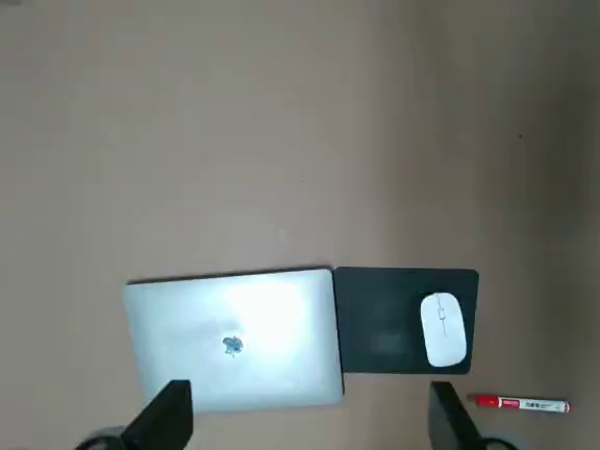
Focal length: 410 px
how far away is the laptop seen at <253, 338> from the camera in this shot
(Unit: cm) About 59.6 centimeters.
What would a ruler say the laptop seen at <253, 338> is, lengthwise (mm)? Approximately 305 millimeters.
